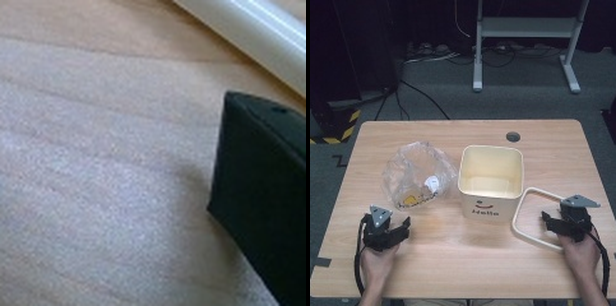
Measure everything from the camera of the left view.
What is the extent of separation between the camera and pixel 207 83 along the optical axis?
0.418ft

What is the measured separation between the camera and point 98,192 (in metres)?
0.111

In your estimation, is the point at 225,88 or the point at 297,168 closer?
the point at 297,168

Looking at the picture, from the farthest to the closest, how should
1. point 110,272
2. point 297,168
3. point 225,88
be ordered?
point 225,88 > point 110,272 > point 297,168

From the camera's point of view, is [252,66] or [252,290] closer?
[252,290]

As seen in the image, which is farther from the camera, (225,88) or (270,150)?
(225,88)

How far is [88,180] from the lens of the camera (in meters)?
0.111

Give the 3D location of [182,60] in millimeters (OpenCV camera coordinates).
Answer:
(6, -21, 129)

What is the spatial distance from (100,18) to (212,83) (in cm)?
3.0

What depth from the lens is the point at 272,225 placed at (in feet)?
0.272

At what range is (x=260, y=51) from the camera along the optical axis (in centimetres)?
12.6

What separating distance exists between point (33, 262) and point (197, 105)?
0.050 metres

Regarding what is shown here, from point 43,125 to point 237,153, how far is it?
0.142 ft

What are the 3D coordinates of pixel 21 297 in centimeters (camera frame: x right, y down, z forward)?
(-2.4, 2.6, 9.9)

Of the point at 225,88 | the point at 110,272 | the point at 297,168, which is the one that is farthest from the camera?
the point at 225,88

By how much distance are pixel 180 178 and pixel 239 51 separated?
0.037 metres

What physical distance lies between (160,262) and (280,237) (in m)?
0.032

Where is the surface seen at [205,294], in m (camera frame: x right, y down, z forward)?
(0.009, 0.026, 0.107)

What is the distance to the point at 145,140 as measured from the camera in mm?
118

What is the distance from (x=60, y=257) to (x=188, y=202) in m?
0.028

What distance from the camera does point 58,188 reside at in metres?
0.109

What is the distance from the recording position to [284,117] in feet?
0.289

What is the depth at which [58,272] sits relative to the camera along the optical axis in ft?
0.336
